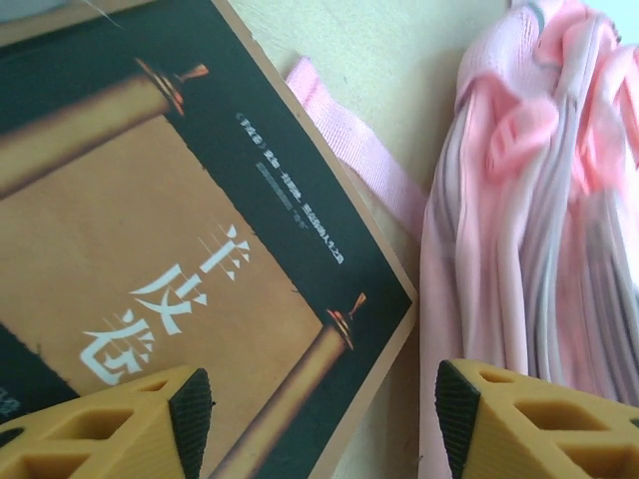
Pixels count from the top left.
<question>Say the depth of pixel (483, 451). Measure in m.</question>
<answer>Approximately 0.069 metres.</answer>
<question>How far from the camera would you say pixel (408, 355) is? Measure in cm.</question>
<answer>Approximately 16.8 centimetres.</answer>
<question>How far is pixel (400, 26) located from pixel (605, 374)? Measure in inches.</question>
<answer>Approximately 7.4 inches.</answer>
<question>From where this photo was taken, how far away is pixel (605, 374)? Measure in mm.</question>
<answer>Approximately 130 millimetres.</answer>
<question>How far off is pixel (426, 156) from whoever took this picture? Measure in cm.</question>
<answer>Approximately 20.6 centimetres.</answer>
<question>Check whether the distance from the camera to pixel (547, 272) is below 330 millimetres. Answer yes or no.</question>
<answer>Yes.</answer>
